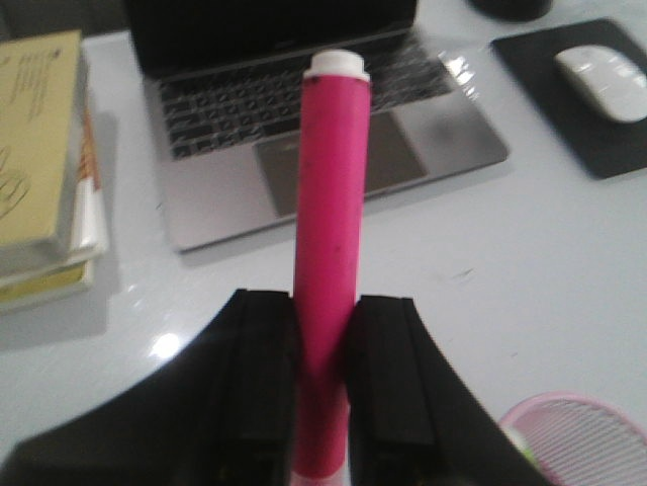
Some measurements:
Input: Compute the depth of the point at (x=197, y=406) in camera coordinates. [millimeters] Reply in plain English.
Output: The photo places the point at (x=197, y=406) at a depth of 75 mm.
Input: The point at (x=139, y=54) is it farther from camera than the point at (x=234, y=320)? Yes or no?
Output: Yes
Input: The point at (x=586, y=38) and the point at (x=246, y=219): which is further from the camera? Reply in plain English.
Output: Of the point at (x=586, y=38) and the point at (x=246, y=219), the one with the larger depth is the point at (x=586, y=38).
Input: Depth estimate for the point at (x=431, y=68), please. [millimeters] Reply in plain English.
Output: Relative to the camera, the point at (x=431, y=68) sits at a depth of 522 mm.
